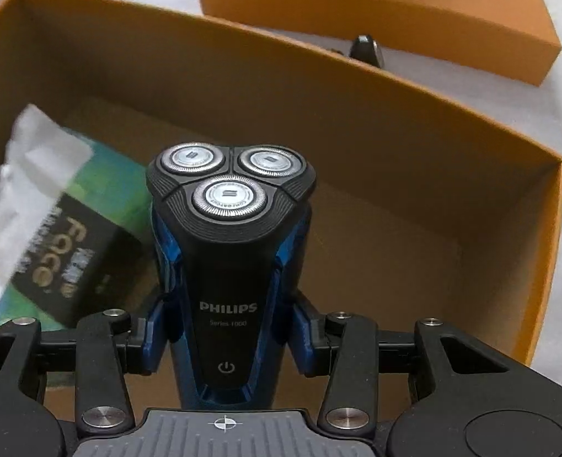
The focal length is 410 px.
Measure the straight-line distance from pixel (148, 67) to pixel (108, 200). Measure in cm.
7.4 cm.

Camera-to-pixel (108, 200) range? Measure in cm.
19.4 cm.

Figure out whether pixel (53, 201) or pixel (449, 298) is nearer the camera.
Pixel (53, 201).

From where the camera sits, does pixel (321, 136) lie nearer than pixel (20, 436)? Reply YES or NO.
NO.

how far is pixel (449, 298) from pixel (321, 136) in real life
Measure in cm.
11.6 cm.

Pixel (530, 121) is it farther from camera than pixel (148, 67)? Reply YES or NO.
YES.

